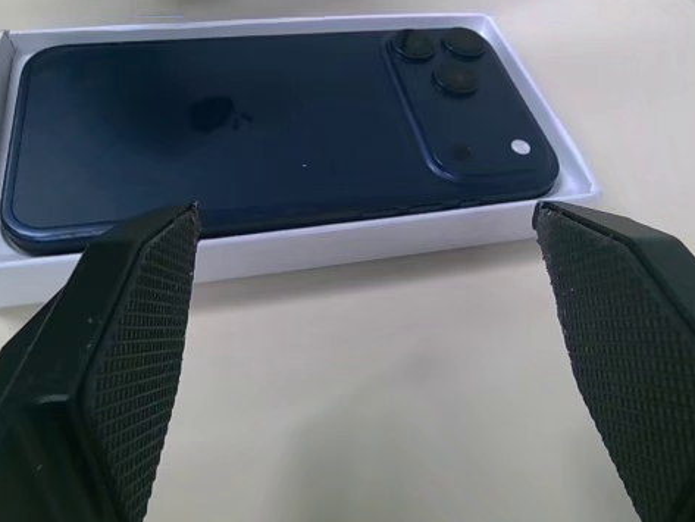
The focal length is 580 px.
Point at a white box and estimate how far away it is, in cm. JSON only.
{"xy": [9, 278], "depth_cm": 13.5}
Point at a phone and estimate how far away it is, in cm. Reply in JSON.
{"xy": [303, 153], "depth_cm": 16.5}
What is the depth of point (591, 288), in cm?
8.2
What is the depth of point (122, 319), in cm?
6.6
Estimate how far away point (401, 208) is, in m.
0.157
